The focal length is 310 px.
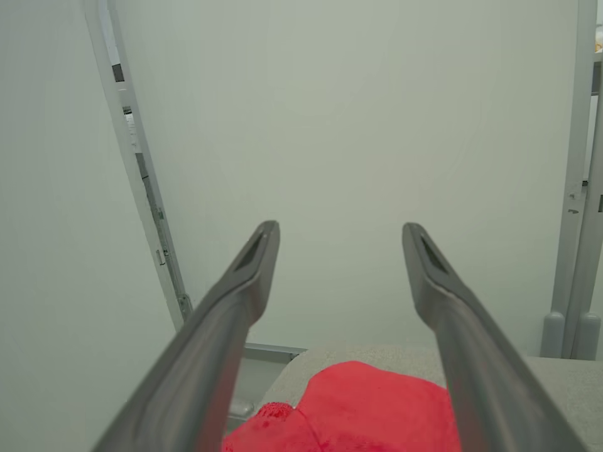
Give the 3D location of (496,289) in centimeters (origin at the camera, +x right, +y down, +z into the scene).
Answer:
(42.8, 14.0, 63.9)

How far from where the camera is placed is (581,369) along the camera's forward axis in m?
0.34

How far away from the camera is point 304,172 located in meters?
0.71

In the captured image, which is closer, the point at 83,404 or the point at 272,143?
the point at 83,404

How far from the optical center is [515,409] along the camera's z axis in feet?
0.16

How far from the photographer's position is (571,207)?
539mm

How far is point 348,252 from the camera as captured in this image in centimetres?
73.7

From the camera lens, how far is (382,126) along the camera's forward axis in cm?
61.7

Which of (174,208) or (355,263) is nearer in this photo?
(355,263)

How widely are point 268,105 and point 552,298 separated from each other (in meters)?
0.74

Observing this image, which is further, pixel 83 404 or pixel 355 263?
pixel 355 263

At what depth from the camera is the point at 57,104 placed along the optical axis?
48.1 centimetres

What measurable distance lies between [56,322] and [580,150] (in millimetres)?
932

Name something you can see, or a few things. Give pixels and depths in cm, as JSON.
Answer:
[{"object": "garment", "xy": [363, 407], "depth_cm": 28.3}]

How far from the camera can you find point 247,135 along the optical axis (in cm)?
73.1

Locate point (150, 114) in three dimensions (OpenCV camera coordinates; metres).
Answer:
(-0.387, -0.289, 0.808)

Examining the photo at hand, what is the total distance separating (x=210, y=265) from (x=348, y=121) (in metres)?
0.56

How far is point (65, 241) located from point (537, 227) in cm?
84.4
